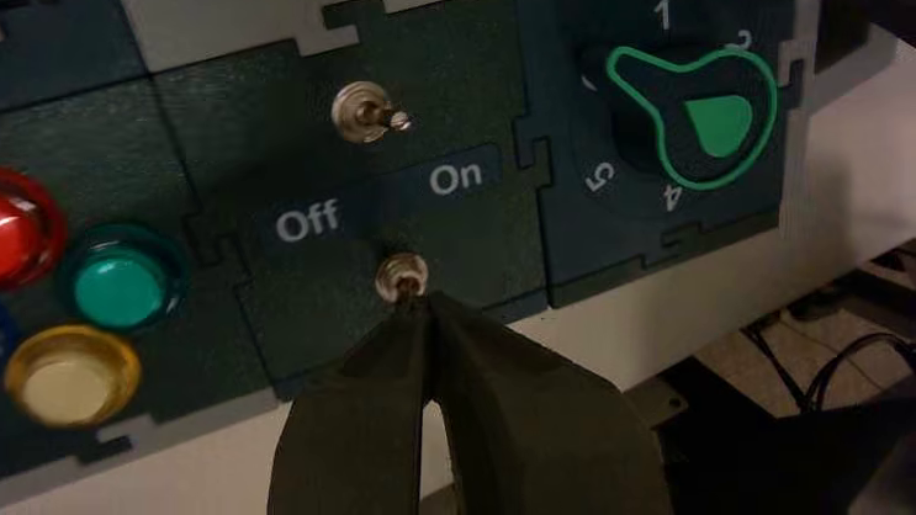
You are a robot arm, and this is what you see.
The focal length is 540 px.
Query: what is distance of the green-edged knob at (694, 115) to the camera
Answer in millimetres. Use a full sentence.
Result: The distance between the lens and the green-edged knob at (694, 115) is 153 mm.
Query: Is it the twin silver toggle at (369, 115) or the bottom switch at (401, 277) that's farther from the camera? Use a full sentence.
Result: Between the twin silver toggle at (369, 115) and the bottom switch at (401, 277), the one lying at greater depth is the bottom switch.
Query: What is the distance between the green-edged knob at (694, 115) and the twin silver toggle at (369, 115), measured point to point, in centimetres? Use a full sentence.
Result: From the green-edged knob at (694, 115) to the twin silver toggle at (369, 115) it is 9.4 cm.
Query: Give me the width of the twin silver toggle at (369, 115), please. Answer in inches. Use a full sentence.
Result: The span of the twin silver toggle at (369, 115) from edge to edge is 0.7 in.
